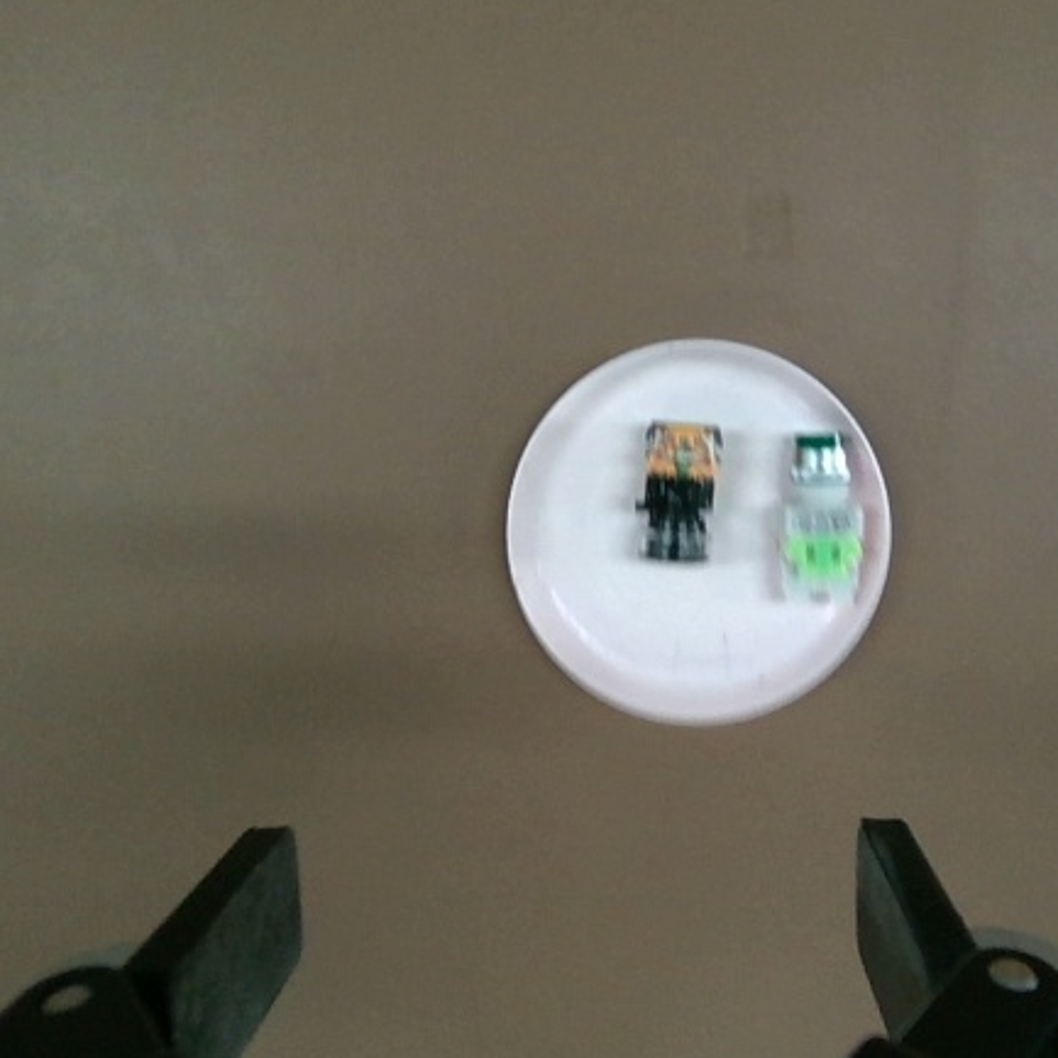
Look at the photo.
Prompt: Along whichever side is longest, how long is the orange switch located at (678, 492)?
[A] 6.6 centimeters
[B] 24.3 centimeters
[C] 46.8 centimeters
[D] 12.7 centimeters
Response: A

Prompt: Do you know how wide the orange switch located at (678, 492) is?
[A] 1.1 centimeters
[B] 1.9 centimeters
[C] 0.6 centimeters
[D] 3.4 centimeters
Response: D

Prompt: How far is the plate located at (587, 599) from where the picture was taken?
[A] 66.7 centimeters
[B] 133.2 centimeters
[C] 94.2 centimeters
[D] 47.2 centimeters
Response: D

